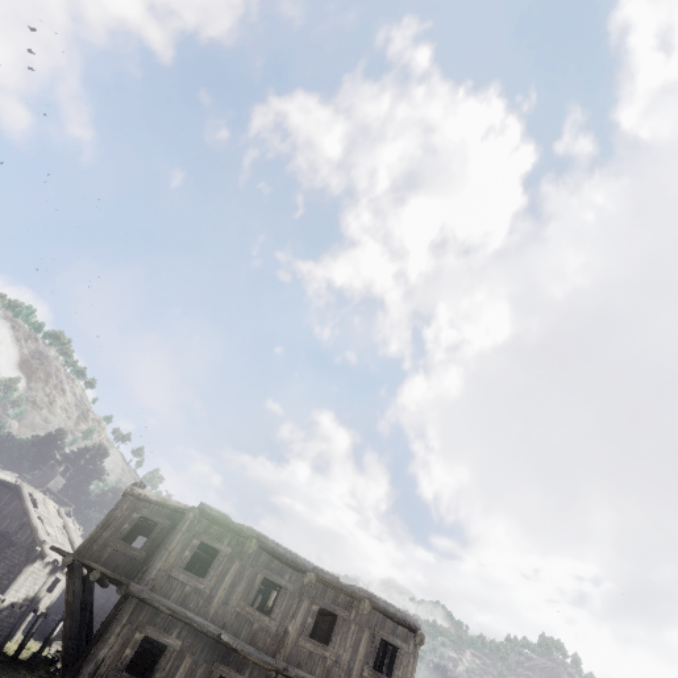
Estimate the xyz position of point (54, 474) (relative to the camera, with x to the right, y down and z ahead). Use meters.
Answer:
(-49.66, 24.05, 71.33)

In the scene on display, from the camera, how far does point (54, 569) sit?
27338mm

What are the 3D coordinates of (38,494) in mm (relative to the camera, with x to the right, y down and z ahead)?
(-22500, 11799, 30514)

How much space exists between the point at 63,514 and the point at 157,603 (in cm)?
2724

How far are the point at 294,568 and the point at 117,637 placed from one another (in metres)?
5.32

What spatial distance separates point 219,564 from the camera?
12.8 metres

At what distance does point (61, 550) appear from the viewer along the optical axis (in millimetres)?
13074

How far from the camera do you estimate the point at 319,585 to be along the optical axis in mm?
13690

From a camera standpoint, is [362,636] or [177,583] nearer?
[177,583]

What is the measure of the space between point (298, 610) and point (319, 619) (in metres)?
4.91

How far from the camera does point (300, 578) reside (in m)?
13.6

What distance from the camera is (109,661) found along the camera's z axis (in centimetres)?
1052

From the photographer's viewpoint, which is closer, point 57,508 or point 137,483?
point 137,483

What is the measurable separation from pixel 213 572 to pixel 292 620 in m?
2.94

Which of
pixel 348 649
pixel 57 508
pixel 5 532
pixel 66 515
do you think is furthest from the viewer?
pixel 66 515

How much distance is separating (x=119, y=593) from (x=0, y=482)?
23629 millimetres

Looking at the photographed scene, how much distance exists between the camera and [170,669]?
10.9 metres

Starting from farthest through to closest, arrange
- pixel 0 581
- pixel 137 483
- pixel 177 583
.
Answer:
pixel 0 581, pixel 137 483, pixel 177 583

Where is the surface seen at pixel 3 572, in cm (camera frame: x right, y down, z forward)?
(-2089, 1461, 2500)

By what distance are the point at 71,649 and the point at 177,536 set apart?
4.35 meters

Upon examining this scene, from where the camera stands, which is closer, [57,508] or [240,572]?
[240,572]

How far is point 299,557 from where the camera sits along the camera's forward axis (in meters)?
14.0

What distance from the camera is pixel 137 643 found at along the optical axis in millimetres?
10920
